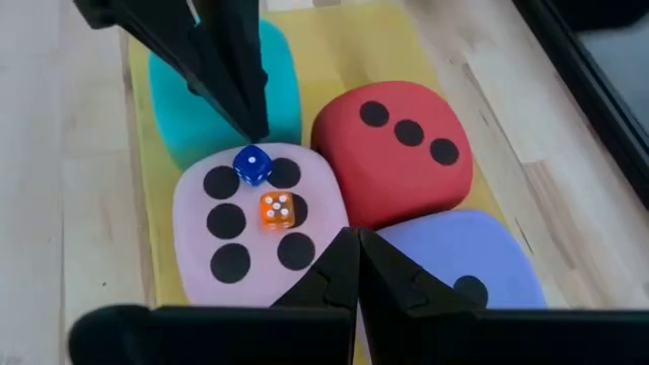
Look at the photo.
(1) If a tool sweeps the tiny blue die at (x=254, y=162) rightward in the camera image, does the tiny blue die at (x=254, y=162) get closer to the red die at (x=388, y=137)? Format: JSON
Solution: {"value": "yes"}
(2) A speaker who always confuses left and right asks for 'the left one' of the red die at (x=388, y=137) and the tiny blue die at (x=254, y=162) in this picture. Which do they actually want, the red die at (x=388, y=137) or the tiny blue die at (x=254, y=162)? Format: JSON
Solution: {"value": "the red die"}
